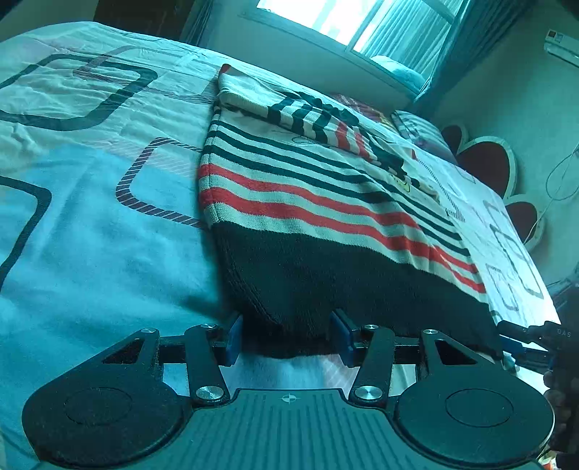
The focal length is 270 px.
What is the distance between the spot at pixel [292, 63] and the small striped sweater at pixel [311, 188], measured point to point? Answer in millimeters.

1933

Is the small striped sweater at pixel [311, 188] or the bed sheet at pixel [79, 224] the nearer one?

bed sheet

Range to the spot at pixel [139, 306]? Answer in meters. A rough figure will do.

0.13

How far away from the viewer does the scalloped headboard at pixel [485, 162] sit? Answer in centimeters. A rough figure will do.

159

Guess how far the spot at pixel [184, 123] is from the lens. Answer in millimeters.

265

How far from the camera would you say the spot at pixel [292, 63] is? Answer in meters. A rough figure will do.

1.67

